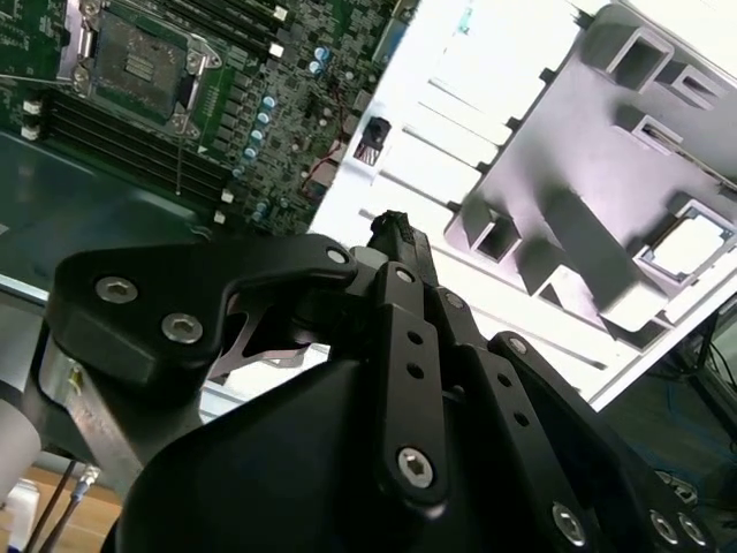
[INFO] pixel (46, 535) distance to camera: 47.8 cm.
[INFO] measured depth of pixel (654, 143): 31.9 cm.
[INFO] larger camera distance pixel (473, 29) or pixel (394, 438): Pixel (473, 29).
